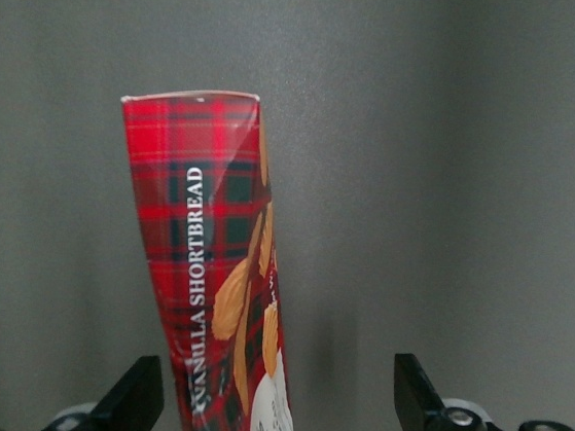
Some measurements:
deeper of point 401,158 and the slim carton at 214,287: point 401,158
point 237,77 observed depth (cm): 22.4
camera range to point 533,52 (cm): 23.8
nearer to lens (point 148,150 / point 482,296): point 148,150
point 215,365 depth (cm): 12.3
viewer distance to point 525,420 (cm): 25.3
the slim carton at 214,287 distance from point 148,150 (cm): 4.5
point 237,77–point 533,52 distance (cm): 17.9
